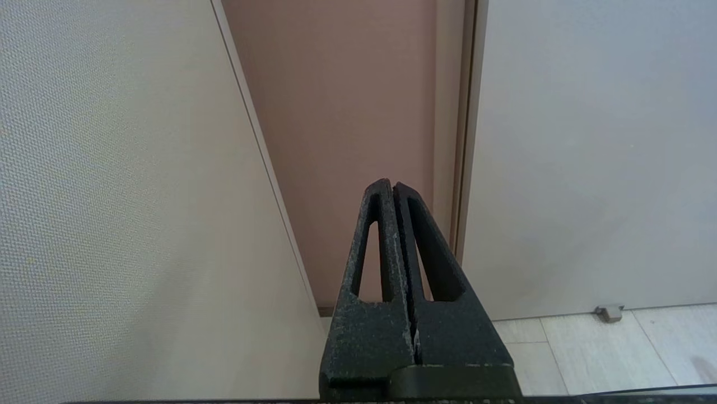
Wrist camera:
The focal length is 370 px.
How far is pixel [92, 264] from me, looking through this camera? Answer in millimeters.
about 210 millimeters
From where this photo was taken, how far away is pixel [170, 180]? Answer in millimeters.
about 290 millimeters
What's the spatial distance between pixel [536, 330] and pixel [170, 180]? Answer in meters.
about 0.766 meters
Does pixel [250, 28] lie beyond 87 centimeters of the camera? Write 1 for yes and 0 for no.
0
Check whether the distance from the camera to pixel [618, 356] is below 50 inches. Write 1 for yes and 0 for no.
1
